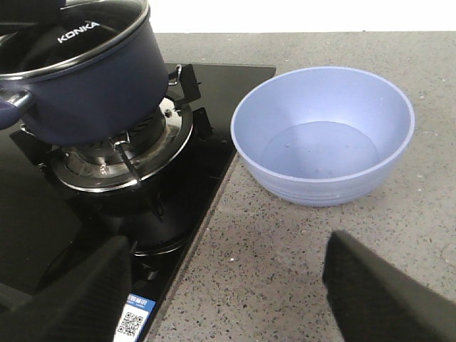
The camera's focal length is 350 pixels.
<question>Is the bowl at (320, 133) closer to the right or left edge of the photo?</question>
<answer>right</answer>
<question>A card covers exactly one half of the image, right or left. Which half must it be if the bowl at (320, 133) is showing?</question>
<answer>left</answer>
